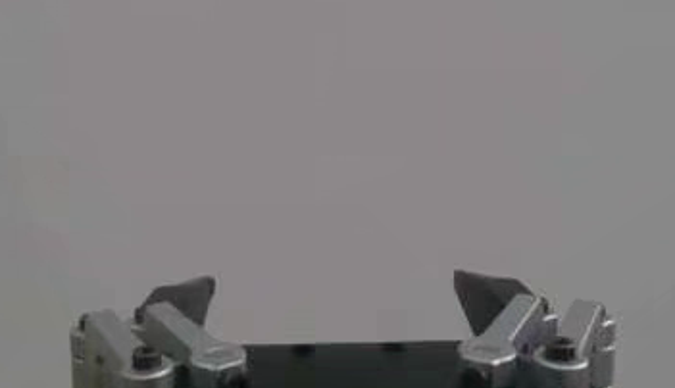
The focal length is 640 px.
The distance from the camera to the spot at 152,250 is 54.1cm.
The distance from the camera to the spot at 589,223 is 54.5cm.
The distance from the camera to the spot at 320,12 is 54.2cm.
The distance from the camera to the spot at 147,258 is 54.1cm.
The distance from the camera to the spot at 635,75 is 55.4cm.
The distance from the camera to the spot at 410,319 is 54.9cm.
